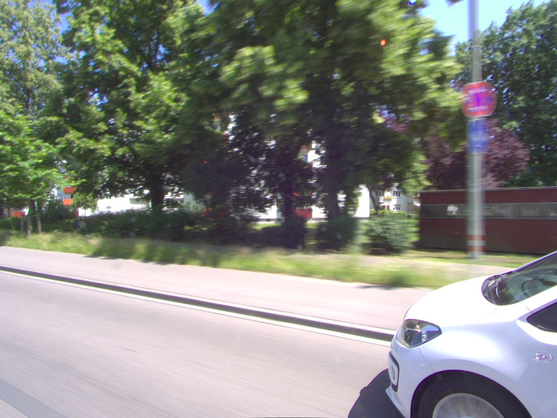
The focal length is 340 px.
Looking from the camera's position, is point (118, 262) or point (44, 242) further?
point (44, 242)

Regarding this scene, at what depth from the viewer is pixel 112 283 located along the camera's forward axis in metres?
7.32

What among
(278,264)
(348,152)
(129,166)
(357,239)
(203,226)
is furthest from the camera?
(129,166)

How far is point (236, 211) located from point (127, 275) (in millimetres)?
6377

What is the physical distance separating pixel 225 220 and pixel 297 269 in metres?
6.62

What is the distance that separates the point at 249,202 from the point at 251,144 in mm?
8207

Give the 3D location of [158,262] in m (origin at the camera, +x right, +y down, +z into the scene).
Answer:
(-3.50, 1.50, 10.08)

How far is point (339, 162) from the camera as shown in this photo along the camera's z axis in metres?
12.4

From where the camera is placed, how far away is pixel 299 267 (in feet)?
25.9

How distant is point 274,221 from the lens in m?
41.0

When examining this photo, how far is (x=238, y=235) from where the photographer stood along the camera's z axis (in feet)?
46.6

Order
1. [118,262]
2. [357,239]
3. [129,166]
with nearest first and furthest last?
[118,262] < [357,239] < [129,166]

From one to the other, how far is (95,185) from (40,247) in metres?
7.91

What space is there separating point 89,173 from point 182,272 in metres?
12.9

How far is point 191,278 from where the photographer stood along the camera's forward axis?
760cm

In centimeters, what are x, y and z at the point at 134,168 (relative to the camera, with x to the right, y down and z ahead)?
(-876, -240, 2118)

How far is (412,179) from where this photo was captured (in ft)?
51.9

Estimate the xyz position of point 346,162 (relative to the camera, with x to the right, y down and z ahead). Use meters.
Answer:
(2.70, -1.78, 13.53)

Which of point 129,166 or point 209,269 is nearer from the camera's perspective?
point 209,269

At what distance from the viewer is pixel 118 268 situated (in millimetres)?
9054

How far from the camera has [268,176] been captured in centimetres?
2072

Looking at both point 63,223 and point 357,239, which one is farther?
point 63,223

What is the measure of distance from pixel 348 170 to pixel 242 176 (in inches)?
166
